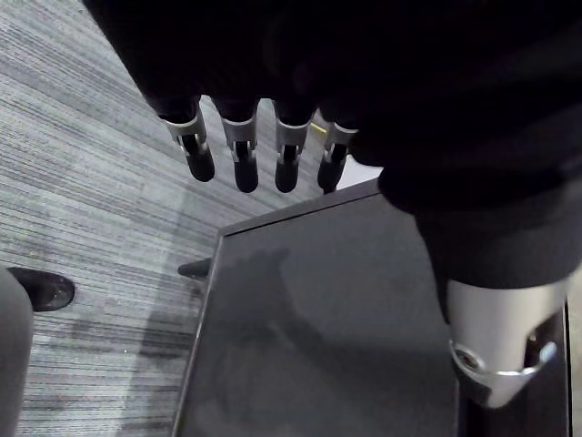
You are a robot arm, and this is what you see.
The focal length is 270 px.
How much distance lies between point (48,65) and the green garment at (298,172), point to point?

I can't answer that: there isn't a green garment in the photo.

